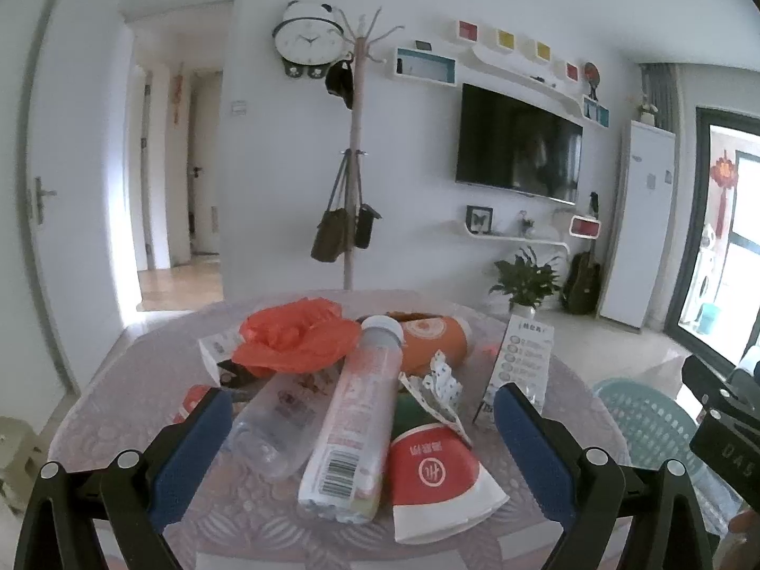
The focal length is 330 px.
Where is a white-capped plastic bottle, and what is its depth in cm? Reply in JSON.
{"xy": [344, 473], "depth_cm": 17.5}
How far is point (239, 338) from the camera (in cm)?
33.0
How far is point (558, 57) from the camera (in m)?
1.554
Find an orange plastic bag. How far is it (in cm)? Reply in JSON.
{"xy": [300, 336], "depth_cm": 24.7}
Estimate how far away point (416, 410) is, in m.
0.226
